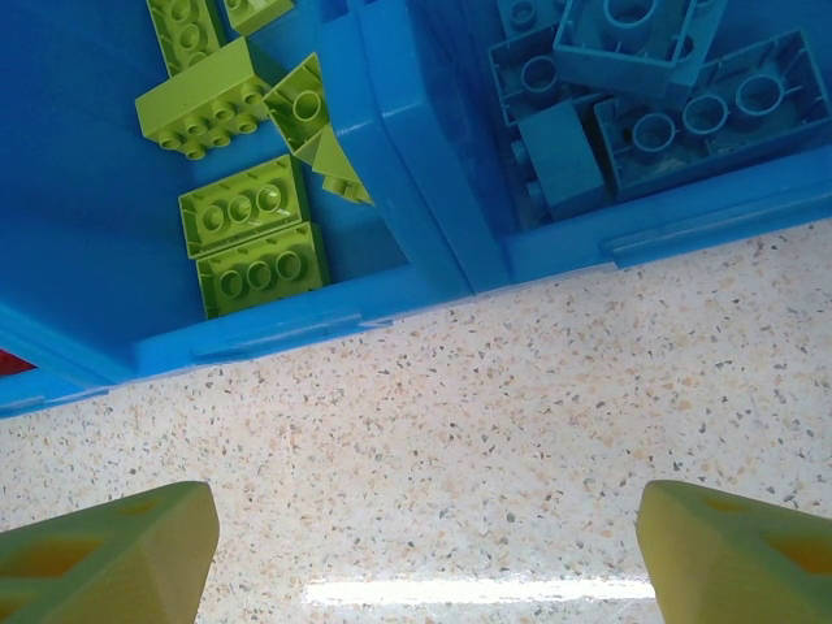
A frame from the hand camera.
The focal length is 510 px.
Query: Is the studs-up blue brick at (553, 152) the wrong answer to 'which is more to the left in this image, the studs-up blue brick at (553, 152) or the yellow-green lego at (209, 103)?'
Result: yes
Query: If both were identical tools, which would look smaller to this wrist camera, the bigger blue brick at (616, 46) or the yellow-green lego at (209, 103)?
Result: the yellow-green lego
Query: If a depth map placed the yellow-green lego at (209, 103) at the distance where the bigger blue brick at (616, 46) really is, would the mapped distance for the yellow-green lego at (209, 103) be too high or too low?
Result: too low
Query: Dragging the mouse pointer from the yellow-green lego at (209, 103) to the bigger blue brick at (616, 46) in this image, which way would it move, right or left?
Result: right
Query: To get the studs-up blue brick at (553, 152) centred in the shot as soon as possible, should the camera turn right or left?
Result: right
